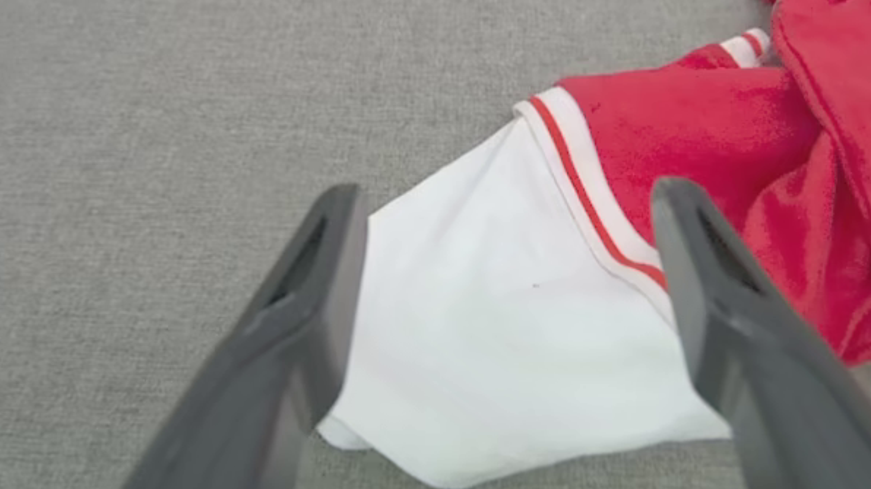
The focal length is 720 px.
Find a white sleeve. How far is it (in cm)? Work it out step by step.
Pixel: (488, 318)
Endpoints: (368, 449), (626, 267)
Size in the image = sqrt((626 - 368)^2 + (449 - 267)^2) = 316 px
Real size ≈ 8.9 cm
Depth = focal length * real size / size in the image = 720 * 8.9 / 316 = 20.3 cm
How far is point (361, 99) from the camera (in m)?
0.271
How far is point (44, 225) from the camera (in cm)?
23.2
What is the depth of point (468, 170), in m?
0.240
